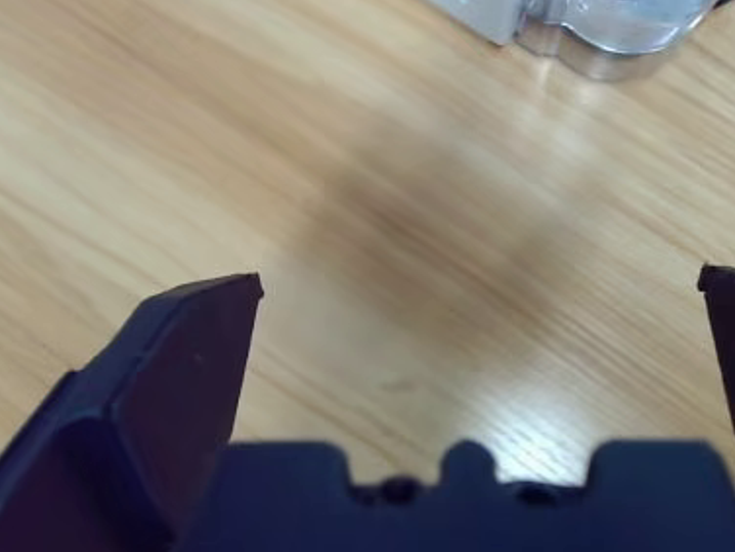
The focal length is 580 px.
What's the depth to the point at (491, 38)? Give it in mm. Roughly is fine.
Answer: ~261 mm
How far does the camera sit from the point at (720, 394)? Give it in mm. Roughly is fine.
Answer: ~230 mm
Estimate how far from the lens the point at (462, 239) is. Give it in mm. Roughly is fine.
Answer: ~254 mm
The point at (57, 306) is it farther from camera than the point at (620, 429)? Write 1 for yes and 0 for no.
Answer: 1
Is the camera more than 100 mm away from the point at (542, 414)? Write 1 for yes and 0 for no.
Answer: 1
So how far is the point at (57, 306) from the point at (462, 239)? Give it in mm. Roughly is fine.
Answer: ~177 mm
